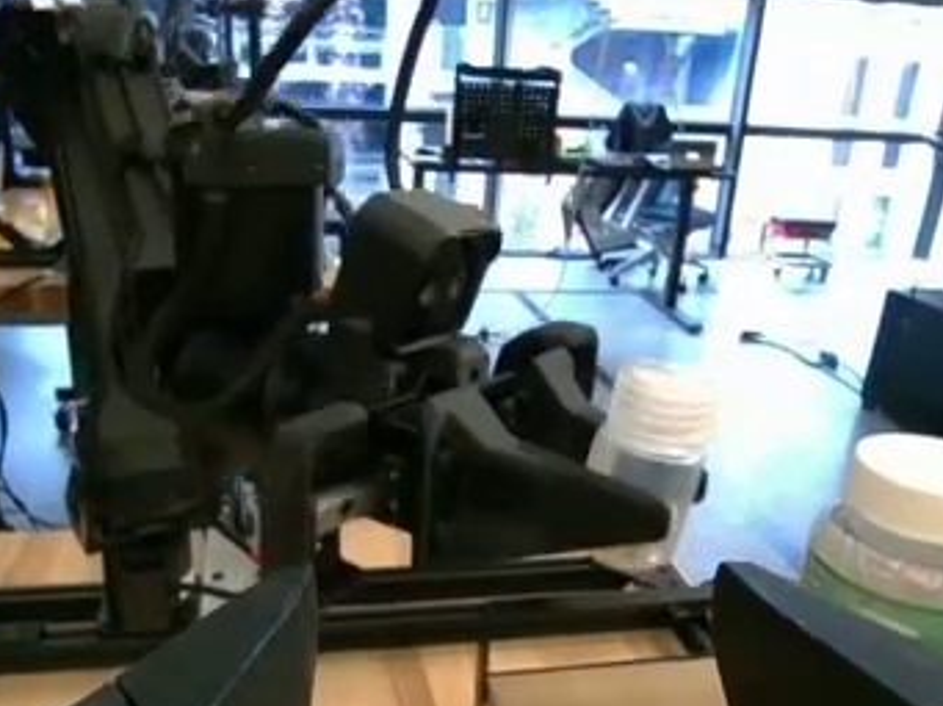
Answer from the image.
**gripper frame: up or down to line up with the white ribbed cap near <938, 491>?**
Shift down.

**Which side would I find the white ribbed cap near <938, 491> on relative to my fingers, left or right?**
I'm going with right.

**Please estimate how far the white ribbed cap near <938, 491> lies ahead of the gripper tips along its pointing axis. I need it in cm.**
It's 14.9 centimetres.

